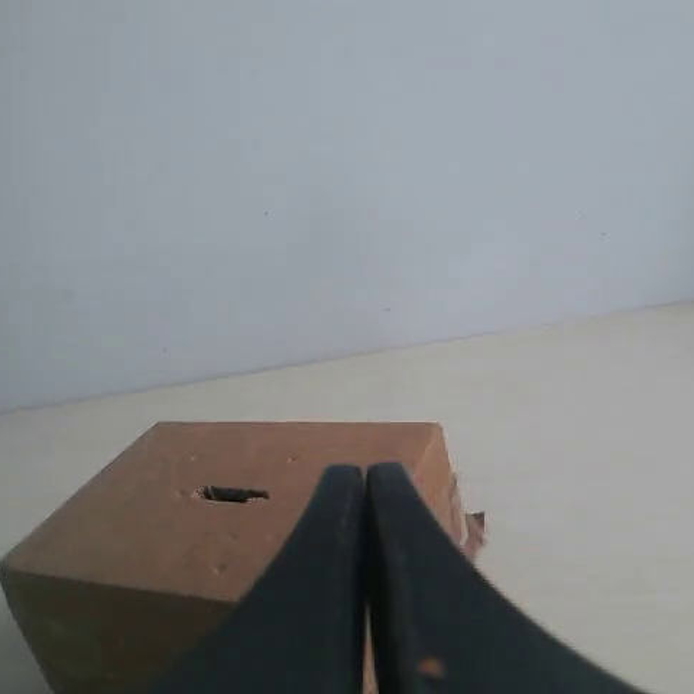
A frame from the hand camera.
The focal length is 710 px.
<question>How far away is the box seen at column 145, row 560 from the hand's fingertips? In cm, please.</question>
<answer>24.2 cm</answer>
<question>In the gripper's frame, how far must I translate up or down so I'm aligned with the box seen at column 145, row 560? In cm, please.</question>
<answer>14.5 cm down</answer>
